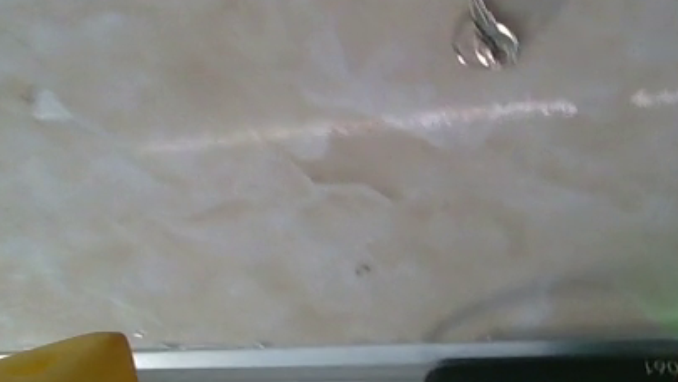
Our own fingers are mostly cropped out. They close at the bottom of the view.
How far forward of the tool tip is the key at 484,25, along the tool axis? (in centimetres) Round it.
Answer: Approx. 11 centimetres.
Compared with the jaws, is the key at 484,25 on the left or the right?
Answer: Right, that's it.
